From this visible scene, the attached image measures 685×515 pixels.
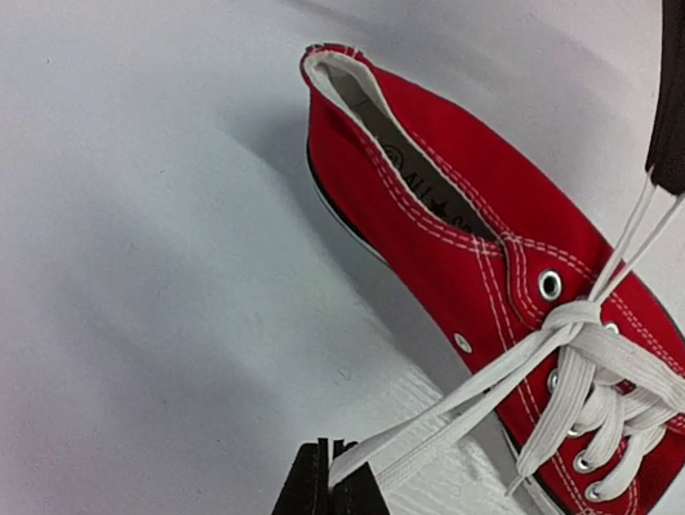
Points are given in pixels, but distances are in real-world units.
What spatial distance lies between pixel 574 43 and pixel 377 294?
188 mm

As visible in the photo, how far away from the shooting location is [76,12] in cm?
23.1

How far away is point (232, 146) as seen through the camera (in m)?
0.199

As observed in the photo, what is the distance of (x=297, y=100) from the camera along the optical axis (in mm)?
204

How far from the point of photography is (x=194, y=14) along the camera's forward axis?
0.729ft

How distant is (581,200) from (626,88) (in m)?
0.087

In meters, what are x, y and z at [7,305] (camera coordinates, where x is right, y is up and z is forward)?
(-0.175, -0.027, 0.183)

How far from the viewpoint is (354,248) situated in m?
0.185

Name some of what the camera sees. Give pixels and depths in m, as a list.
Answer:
- knot [565,318]: 0.111 m

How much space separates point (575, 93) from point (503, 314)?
0.154 m

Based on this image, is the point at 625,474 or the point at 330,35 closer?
the point at 625,474

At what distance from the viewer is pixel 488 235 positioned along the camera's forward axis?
130 mm

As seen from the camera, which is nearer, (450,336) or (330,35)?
(450,336)

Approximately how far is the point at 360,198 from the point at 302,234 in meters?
0.046

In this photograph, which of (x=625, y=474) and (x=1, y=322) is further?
(x=1, y=322)

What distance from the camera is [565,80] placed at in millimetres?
205

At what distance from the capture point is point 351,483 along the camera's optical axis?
7.6 cm

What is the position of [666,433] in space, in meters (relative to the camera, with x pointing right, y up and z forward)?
(0.116, -0.064, 0.120)
